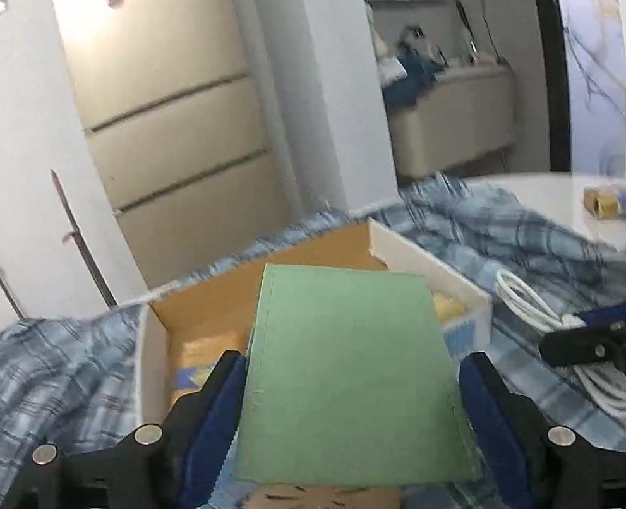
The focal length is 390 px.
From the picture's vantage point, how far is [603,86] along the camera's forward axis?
1333mm

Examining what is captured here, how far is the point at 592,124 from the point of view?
1483mm

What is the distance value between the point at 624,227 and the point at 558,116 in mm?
1737

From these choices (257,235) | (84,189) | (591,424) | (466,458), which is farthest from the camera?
(84,189)

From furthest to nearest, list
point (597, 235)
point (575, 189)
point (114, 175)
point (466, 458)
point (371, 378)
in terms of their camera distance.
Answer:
point (114, 175) → point (575, 189) → point (597, 235) → point (371, 378) → point (466, 458)

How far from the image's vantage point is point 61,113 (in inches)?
47.93

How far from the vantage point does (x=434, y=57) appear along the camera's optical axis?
186.4cm

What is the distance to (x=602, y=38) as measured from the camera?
1.209m

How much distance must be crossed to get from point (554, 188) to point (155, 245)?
3.397 feet

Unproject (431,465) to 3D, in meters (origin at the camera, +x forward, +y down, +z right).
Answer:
(0.099, 0.063, 0.034)

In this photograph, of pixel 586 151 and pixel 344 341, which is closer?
pixel 344 341

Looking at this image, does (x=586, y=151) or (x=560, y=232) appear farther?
(x=586, y=151)

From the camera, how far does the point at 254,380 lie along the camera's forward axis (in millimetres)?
120

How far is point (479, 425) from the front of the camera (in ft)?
0.304

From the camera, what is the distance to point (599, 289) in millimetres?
241

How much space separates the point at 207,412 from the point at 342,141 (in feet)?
4.414

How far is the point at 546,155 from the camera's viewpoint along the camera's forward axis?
5.905 ft

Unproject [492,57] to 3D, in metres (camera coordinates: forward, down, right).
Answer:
(1.618, -1.002, 0.875)

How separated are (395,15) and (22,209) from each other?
1.954 meters

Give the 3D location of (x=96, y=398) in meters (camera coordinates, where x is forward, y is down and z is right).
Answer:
(0.296, 0.128, -0.200)

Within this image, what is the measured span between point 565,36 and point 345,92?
3.959 ft

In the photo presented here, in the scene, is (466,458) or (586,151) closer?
(466,458)

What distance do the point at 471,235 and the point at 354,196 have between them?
1.116 m
